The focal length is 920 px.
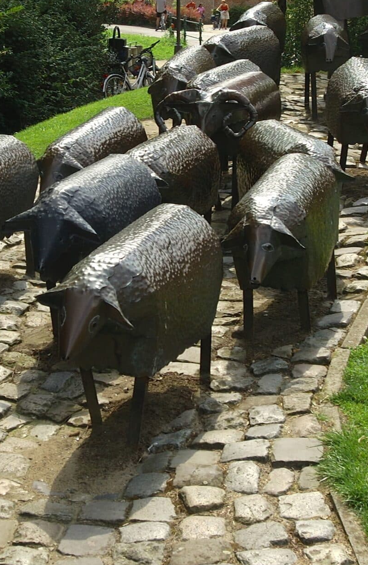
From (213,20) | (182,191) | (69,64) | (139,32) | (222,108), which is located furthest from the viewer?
(213,20)

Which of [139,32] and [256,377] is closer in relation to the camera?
[256,377]

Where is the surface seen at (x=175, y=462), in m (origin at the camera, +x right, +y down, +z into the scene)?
(-0.06, 1.17, 6.10)

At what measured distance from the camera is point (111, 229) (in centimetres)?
743

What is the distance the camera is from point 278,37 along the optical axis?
15827 mm

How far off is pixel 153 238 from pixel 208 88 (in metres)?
5.54

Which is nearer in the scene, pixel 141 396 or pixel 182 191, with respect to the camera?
pixel 141 396

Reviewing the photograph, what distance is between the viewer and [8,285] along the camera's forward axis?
29.8 feet

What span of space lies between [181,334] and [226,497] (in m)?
1.22

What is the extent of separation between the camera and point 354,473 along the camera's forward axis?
5637mm

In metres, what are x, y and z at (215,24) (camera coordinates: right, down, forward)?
(1.96, -15.88, 56.20)

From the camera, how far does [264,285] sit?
7.58m

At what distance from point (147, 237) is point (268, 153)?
10.9 feet

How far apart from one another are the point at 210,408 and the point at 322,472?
1231 mm

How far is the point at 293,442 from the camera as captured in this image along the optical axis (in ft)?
20.3

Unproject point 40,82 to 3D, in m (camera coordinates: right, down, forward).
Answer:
(-3.05, -4.27, 19.29)

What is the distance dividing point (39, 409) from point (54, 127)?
952 centimetres

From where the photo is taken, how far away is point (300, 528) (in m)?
5.28

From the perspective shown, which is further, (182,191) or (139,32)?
(139,32)

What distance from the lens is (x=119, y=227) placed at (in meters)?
7.51

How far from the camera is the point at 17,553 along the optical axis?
17.0 feet

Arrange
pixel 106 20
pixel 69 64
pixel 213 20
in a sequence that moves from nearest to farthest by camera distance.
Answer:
pixel 69 64, pixel 106 20, pixel 213 20

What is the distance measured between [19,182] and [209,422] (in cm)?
337
